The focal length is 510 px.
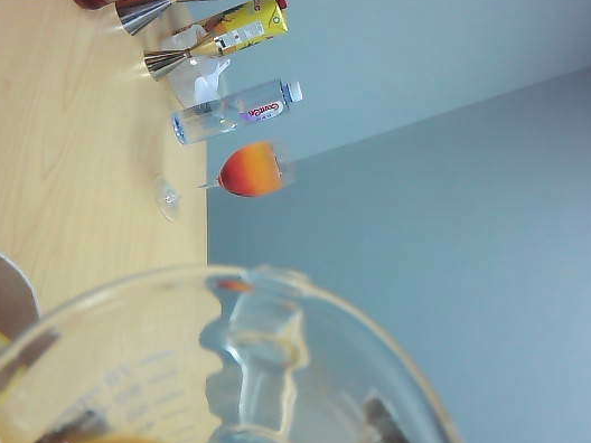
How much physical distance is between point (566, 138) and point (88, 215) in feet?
6.997

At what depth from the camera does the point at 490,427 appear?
1533mm

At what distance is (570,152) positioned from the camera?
211.5 cm

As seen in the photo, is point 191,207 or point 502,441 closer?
point 191,207

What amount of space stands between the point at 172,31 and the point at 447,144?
1.611 metres

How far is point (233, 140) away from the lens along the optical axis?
2.467 meters

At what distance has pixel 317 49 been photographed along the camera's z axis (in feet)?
7.106

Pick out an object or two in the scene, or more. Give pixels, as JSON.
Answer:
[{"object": "cup", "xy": [251, 382]}]

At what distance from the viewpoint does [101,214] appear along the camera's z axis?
23.04 inches

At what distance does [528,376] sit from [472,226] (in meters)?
0.630

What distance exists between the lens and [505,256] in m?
1.895

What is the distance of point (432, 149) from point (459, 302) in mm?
831

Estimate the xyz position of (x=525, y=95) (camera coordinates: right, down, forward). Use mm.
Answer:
(1067, -585, 2414)

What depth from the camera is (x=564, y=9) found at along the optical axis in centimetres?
216.0

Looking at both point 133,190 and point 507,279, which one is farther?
point 507,279

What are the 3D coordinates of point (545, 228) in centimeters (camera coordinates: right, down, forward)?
(92.1, 2.7, 191.5)

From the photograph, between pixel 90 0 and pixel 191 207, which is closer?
pixel 90 0

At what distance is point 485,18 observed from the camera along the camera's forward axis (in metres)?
2.148
